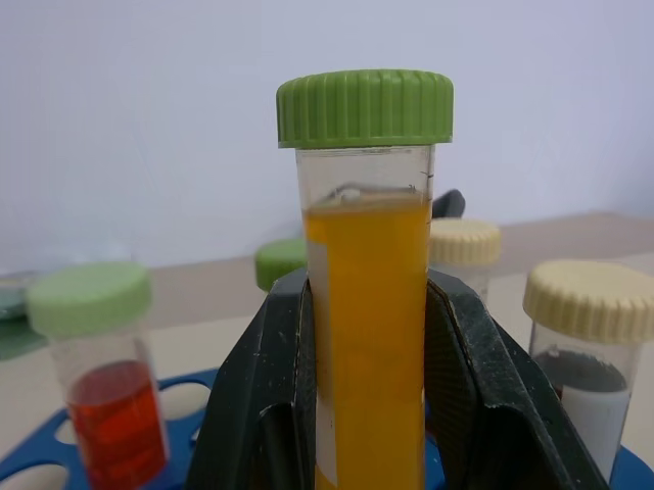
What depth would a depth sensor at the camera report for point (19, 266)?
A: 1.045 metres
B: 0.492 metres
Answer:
B
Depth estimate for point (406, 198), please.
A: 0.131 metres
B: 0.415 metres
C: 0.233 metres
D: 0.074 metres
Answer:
D
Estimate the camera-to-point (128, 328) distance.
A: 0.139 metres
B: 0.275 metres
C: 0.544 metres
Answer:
A
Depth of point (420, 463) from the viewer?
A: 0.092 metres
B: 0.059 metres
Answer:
A
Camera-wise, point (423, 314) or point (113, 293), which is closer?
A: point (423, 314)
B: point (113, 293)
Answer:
A
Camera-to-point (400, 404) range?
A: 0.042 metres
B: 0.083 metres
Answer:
B
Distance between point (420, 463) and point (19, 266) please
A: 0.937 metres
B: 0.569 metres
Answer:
B
